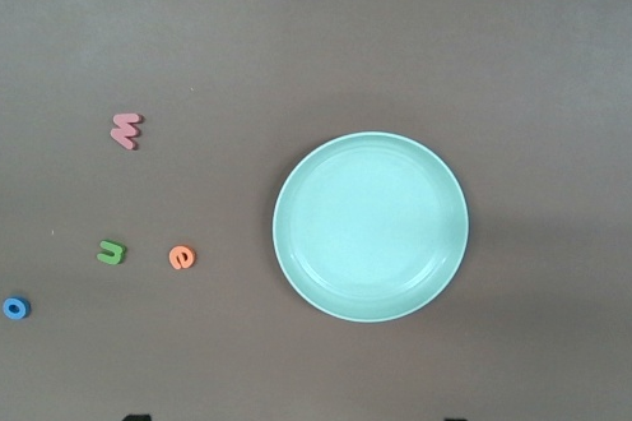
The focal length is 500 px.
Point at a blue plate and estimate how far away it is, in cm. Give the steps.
Position in the image: (370, 225)
Edge pixels: (273, 227), (468, 227)
Size in the image = 468 - 273 = 195 px
Physical size ~ 19.9 cm
Distance = focal length * physical size / size in the image = 500 * 19.9 / 195 = 51.0 cm
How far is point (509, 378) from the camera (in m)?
0.582
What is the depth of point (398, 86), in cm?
48.6
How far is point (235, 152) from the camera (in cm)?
50.3
